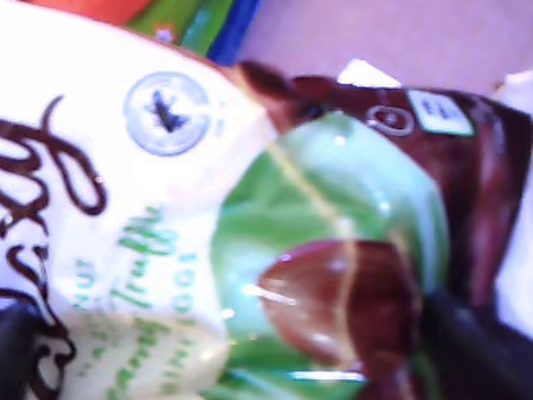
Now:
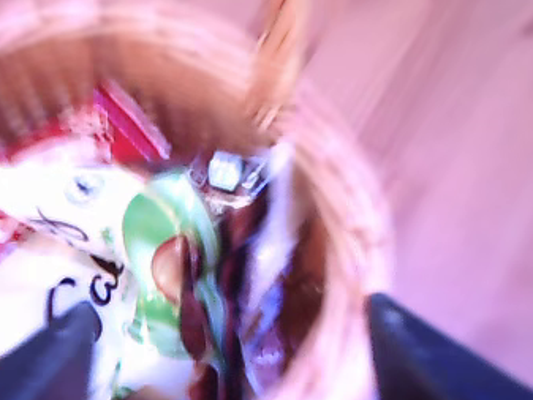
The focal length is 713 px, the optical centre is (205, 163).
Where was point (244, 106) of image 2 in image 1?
out of view
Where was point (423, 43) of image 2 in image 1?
out of view
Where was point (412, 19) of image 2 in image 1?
out of view
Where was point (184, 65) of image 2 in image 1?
out of view
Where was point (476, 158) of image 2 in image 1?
out of view
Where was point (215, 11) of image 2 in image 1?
out of view
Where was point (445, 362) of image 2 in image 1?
on the gripper
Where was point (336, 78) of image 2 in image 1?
out of view
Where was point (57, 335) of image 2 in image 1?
on the gripper
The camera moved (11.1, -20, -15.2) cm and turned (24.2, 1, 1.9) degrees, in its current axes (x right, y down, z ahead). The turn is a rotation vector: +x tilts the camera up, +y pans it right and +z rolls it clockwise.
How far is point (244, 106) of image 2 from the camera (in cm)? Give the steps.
Match in image 1: out of view, so can't triangulate
Depth ~ 32.7 cm
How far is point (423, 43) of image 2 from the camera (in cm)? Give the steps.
Match in image 1: out of view, so can't triangulate
Depth ~ 47.1 cm
